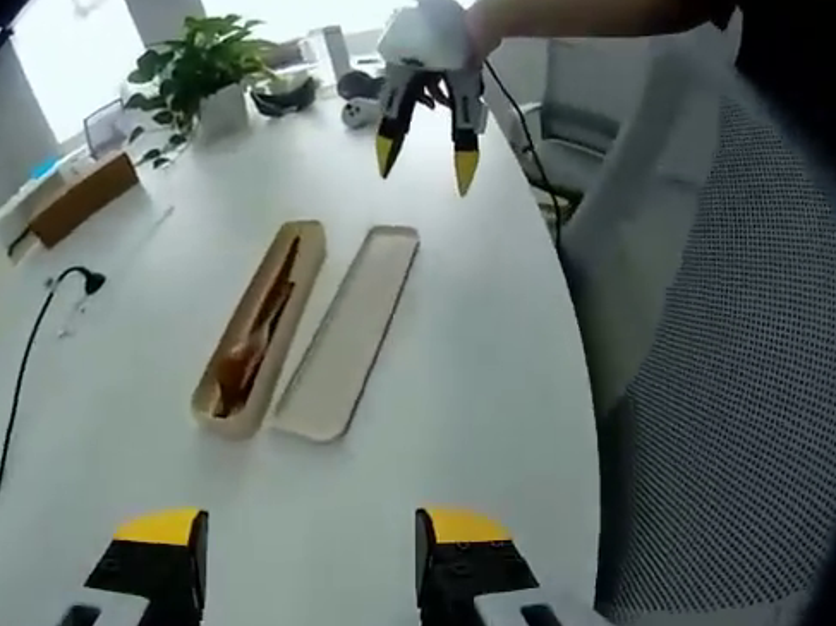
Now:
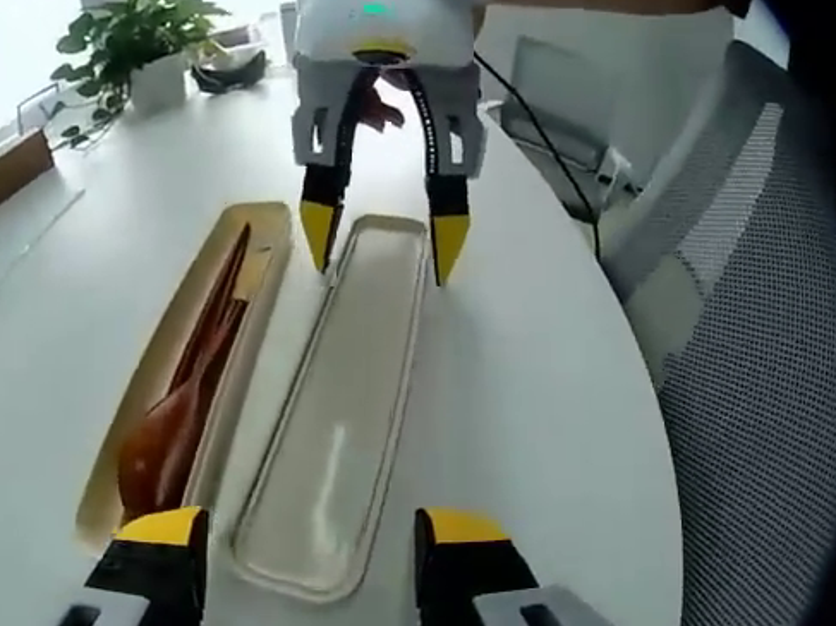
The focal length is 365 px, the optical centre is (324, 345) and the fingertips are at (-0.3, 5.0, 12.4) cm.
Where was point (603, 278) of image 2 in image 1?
[558, 267]
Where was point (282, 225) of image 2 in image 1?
[319, 238]
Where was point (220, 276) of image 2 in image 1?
[279, 272]
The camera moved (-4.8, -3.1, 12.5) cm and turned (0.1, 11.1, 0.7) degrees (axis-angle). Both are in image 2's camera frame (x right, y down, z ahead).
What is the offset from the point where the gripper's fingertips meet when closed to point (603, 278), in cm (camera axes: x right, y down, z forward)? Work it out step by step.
Same point in image 1: (558, 267)
Lens distortion: too large to triangulate
Depth ≈ 21.3 cm
Right of the camera ≈ 21.2 cm
Down from the camera ≈ -5.1 cm
From the fingertips = (right, down, depth) - fingertips = (21.2, -5.1, 21.3) - (-0.3, 5.0, 12.4) = (21.5, -10.1, 8.9) cm
Between the fingers? no
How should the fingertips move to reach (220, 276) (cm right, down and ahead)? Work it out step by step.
Same point in image 1: (279, 272)
Lens distortion: too large to triangulate
Depth ≈ 22.3 cm
Right of the camera ≈ -6.6 cm
Down from the camera ≈ -4.4 cm
From the fingertips = (right, down, depth) - fingertips = (-6.6, -4.4, 22.3) - (-0.3, 5.0, 12.4) = (-6.3, -9.4, 9.9) cm
Between the fingers? no
